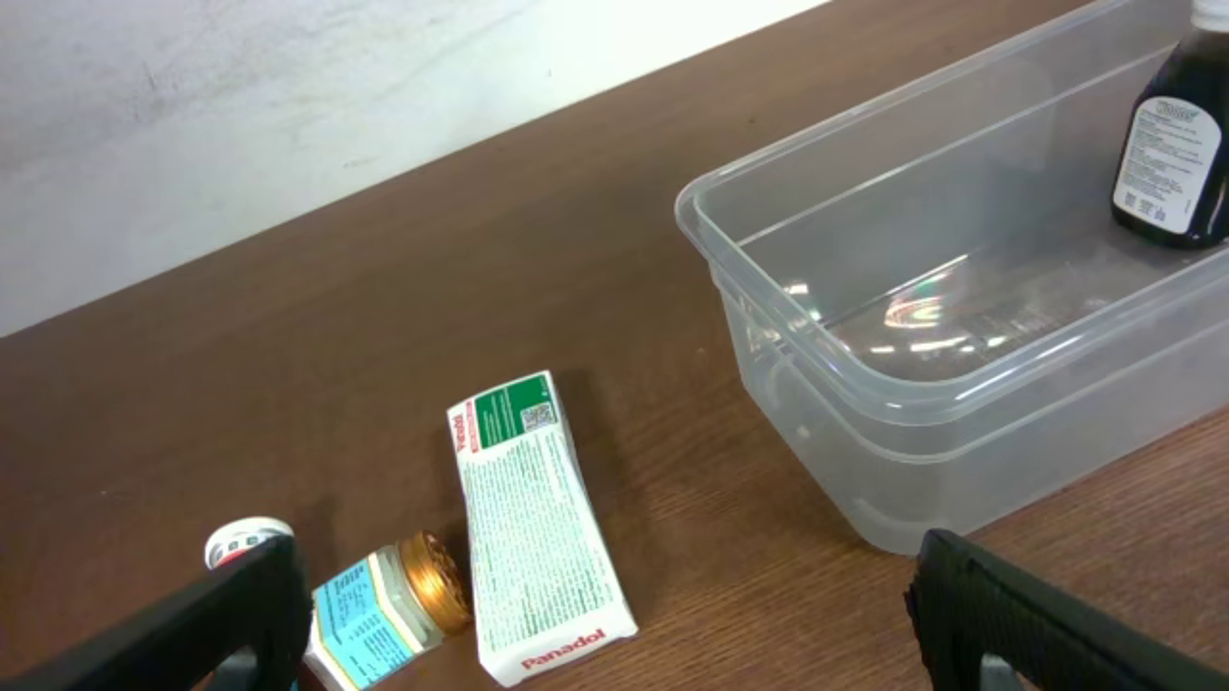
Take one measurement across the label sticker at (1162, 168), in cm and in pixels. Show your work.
True size ≈ 5.0 cm
Endpoints: (1143, 219), (1187, 103)
Apparent size = √((1187 - 1143)² + (219 - 103)²) = 124 px
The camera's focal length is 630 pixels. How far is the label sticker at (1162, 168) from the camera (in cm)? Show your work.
Distance from the camera = focal length · true size / apparent size = 630 · 5.0 / 124 = 25.4 cm
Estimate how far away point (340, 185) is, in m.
0.56
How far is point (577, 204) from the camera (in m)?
0.44
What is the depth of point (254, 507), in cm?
31.2
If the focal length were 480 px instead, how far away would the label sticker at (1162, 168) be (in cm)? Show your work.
Distance from the camera = focal length · true size / apparent size = 480 · 5.0 / 124 = 19.4 cm
